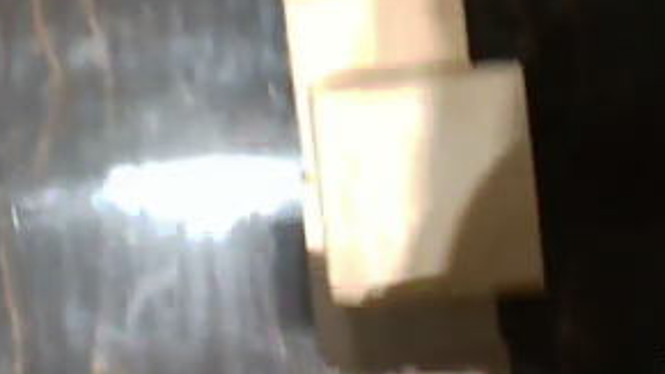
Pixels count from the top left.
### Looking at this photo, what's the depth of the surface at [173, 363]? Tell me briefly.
From the lens, the surface at [173, 363] is about 12.9 in away.

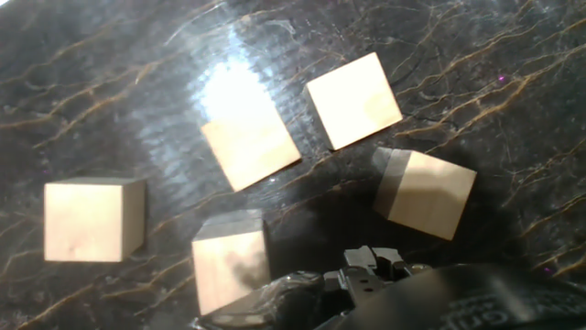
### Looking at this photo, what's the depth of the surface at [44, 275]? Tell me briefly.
From the lens, the surface at [44, 275] is about 12.4 in away.

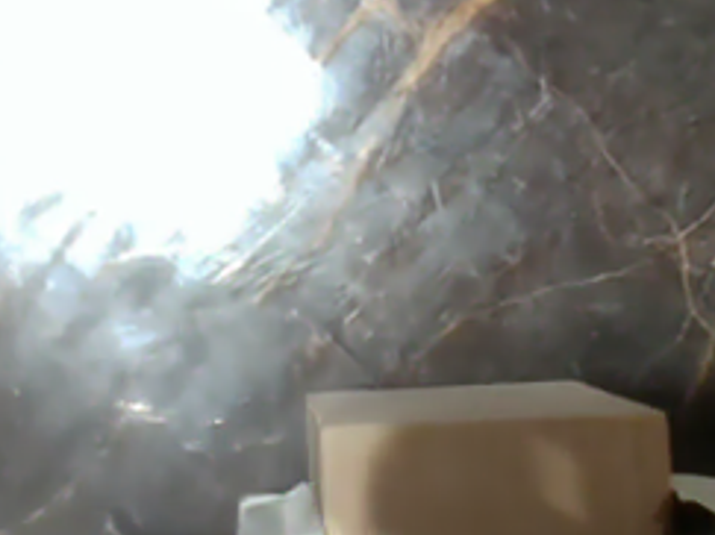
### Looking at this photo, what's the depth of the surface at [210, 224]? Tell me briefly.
From the lens, the surface at [210, 224] is about 9.3 in away.

